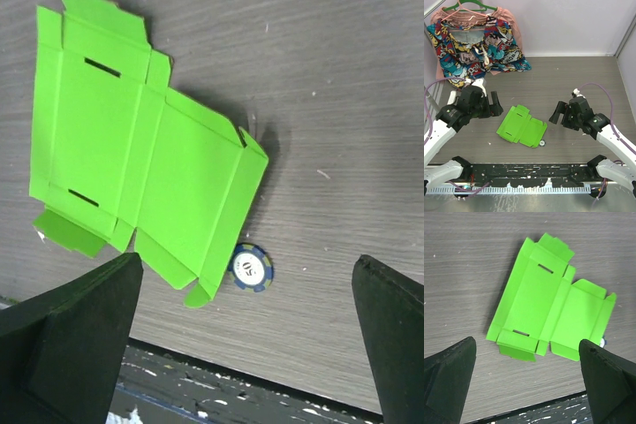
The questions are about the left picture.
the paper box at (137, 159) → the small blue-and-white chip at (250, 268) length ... 13.0 centimetres.
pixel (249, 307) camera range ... 30.6 centimetres.
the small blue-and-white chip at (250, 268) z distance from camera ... 29.1 centimetres.
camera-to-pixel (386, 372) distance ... 10.5 centimetres.
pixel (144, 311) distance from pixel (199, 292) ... 9.7 centimetres.
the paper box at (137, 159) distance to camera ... 32.6 centimetres.
